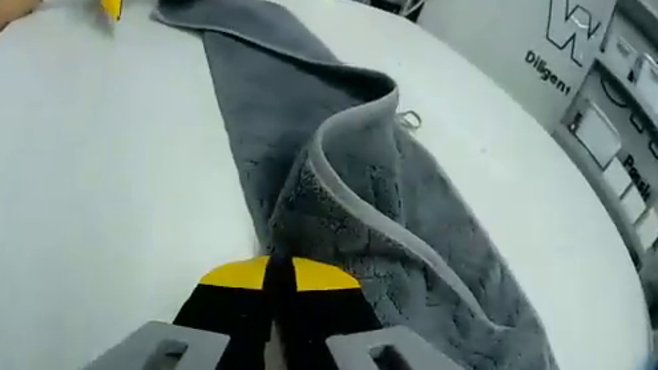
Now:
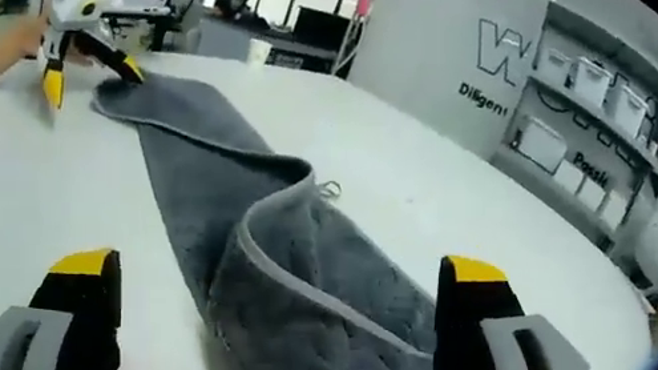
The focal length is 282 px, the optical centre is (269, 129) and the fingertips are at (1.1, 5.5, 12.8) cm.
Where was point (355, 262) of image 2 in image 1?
[437, 203]
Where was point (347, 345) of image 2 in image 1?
[424, 297]
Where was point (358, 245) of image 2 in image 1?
[439, 185]
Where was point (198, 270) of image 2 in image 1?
[264, 188]
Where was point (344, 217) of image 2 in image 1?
[426, 152]
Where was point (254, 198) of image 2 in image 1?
[330, 112]
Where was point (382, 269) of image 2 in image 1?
[461, 216]
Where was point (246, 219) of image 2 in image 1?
[320, 136]
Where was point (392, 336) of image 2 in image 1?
[471, 295]
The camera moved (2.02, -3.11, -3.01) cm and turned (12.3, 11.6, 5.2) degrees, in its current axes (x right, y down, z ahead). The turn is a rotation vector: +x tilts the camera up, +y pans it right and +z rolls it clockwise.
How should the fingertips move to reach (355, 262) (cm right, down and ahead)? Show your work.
Match in image 1: (437, 203)
Lens distortion: too large to triangulate
Estimated depth ≈ 22.0 cm
Right of the camera ≈ 7.5 cm
Down from the camera ≈ 11.7 cm
From the fingertips = (right, down, depth) - fingertips = (7.5, 11.7, 22.0) - (1.1, 5.5, 12.8) = (6.4, 6.2, 9.2) cm
If I closed now, would that point be between the fingertips? no
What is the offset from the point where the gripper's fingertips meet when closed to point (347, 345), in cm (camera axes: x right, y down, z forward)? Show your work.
Match in image 1: (424, 297)
Lens distortion: too large to triangulate
Estimated depth ≈ 14.1 cm
Right of the camera ≈ 5.1 cm
Down from the camera ≈ 14.3 cm
From the fingertips = (right, down, depth) - fingertips = (5.1, 14.3, 14.1) - (1.1, 5.5, 12.8) = (4.0, 8.8, 1.3) cm
If I closed now, would that point be between the fingertips? no
